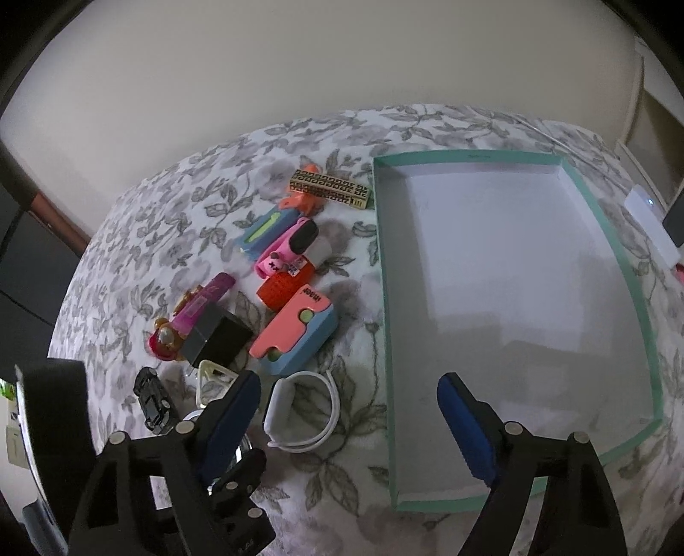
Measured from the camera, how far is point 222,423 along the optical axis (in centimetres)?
7.4

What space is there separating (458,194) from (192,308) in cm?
26.8

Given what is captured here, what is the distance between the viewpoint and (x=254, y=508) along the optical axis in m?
0.09

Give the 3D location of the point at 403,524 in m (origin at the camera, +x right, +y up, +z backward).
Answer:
(0.038, -0.150, -0.126)

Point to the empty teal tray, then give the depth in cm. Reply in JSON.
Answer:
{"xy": [499, 299], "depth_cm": 17.6}

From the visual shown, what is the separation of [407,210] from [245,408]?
0.694 feet

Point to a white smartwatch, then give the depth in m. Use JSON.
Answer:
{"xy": [299, 415], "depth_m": 0.177}

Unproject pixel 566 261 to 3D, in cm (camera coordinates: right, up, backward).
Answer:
(19.6, 3.6, -17.1)

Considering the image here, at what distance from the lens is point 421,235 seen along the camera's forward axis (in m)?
0.22

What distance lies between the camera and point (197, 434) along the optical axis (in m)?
0.07

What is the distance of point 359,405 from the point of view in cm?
17.2

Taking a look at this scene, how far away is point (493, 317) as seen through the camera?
0.564 ft

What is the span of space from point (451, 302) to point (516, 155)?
0.623 feet

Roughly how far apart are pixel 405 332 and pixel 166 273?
0.994 ft

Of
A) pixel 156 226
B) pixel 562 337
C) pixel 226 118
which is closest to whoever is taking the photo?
pixel 562 337

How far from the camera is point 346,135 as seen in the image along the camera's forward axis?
0.32 m

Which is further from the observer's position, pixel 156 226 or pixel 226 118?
pixel 226 118

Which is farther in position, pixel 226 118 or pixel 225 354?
pixel 226 118

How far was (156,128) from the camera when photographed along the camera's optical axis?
0.40m
